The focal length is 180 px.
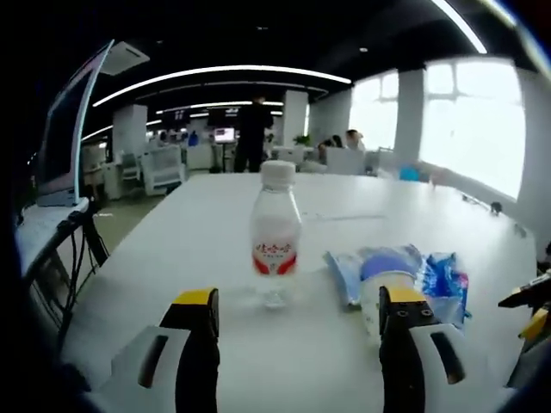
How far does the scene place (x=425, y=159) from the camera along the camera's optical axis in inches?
84.65

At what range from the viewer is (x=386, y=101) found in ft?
9.10

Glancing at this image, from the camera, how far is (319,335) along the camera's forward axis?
0.18m

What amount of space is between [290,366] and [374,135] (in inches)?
157.61

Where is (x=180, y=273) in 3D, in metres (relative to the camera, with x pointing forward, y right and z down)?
(0.248, -0.188, 0.100)

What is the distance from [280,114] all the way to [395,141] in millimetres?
3954

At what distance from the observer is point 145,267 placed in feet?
0.78

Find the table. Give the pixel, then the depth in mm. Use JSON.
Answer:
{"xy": [197, 249], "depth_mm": 313}

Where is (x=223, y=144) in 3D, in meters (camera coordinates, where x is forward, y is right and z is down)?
(3.005, -1.286, -1.235)

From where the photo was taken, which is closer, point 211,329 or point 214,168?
point 211,329

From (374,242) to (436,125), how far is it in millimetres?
2730

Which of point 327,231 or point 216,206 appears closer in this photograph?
point 327,231

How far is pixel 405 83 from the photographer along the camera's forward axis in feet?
6.97

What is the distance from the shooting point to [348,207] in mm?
576

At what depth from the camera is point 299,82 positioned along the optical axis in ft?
14.04

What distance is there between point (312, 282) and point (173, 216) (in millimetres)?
417

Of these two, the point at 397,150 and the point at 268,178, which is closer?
the point at 268,178

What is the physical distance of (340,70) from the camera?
3219 mm
